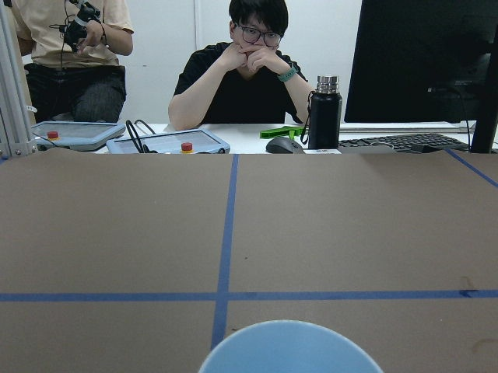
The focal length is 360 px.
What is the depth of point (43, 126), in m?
1.166
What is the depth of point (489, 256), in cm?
36.6
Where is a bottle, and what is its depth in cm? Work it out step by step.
Location: (325, 104)
Edge pixels: (310, 111), (340, 113)
Size in the image = sqrt((340 - 310)^2 + (113 - 111)^2) = 30 px
Physical size ≈ 6.6 cm
Distance = focal length * physical size / size in the image = 360 * 6.6 / 30 = 79.2 cm
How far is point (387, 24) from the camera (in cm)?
68.9
